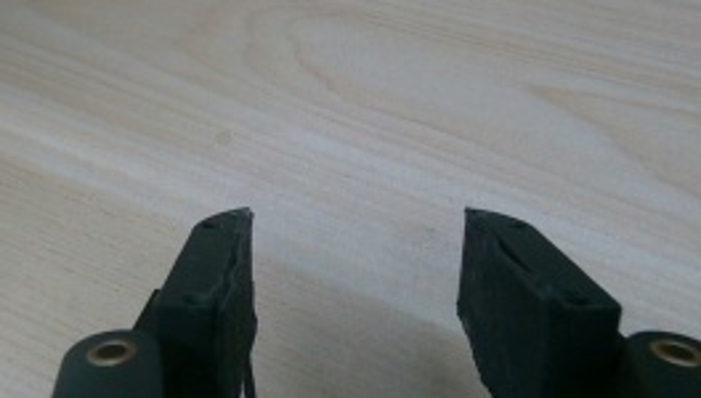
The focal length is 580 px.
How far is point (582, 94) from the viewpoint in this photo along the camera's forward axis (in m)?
0.15

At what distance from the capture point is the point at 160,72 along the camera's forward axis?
0.530 feet

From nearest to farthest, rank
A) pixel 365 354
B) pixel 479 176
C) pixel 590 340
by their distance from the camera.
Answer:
pixel 590 340
pixel 365 354
pixel 479 176

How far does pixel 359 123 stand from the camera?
0.15m

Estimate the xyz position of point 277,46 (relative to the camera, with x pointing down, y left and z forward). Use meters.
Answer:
(-0.043, 0.021, 0.165)

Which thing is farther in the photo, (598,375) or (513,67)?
(513,67)

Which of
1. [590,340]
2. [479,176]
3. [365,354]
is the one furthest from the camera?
[479,176]

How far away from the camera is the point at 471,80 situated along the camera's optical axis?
0.15 metres

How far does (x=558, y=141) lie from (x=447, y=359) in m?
0.06

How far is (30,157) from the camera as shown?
0.15 m

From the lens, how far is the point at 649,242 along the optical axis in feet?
0.43

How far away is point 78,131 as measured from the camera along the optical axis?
152 mm

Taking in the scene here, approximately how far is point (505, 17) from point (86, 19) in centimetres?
12.5

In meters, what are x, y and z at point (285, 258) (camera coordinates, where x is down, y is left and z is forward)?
(0.014, 0.015, 0.131)

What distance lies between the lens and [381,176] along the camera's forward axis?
0.463 ft

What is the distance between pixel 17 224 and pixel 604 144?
0.477 feet

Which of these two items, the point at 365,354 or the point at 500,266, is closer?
the point at 500,266

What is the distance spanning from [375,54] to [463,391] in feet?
0.30

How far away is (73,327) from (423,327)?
0.08m

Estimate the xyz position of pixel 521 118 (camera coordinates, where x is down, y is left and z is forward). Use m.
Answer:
(-0.020, -0.042, 0.148)

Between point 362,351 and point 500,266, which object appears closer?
point 500,266

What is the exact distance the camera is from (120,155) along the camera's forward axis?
0.15 metres
